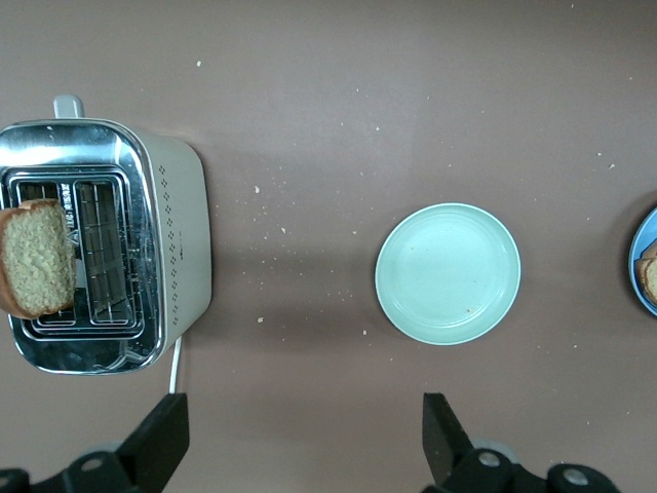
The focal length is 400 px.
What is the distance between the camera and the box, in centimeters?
not visible
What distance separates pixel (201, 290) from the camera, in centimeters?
50.5 centimetres
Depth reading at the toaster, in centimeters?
39.1 centimetres
